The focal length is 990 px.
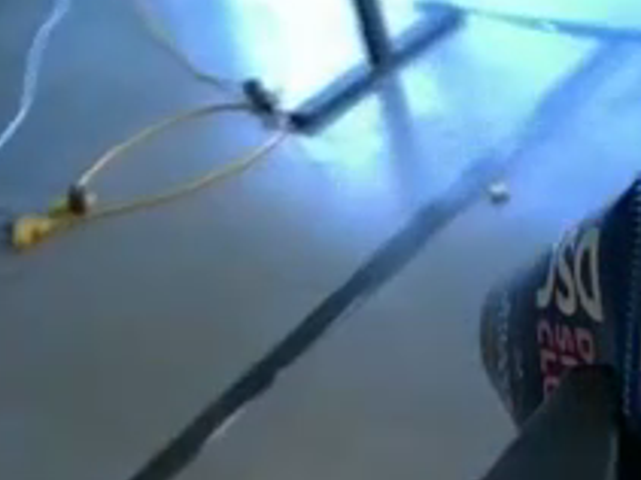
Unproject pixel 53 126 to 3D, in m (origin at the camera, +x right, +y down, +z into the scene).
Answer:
(-0.765, -0.338, 3.123)

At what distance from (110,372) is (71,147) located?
1.042 meters

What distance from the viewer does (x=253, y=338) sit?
2103 mm

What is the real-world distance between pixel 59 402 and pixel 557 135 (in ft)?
4.227

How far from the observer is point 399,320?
202.1cm

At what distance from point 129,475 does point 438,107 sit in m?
1.294

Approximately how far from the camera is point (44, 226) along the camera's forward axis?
2657mm

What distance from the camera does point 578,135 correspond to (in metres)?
2.390

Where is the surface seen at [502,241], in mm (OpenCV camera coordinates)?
(405, 3, 2134)

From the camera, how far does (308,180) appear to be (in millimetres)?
2547

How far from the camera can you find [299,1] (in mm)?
3447

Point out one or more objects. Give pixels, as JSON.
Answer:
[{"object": "thin printed sachet", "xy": [584, 293]}]

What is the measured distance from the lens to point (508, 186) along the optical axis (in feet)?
7.546

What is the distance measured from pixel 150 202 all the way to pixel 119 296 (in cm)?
37.7

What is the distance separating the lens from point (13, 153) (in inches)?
119.58
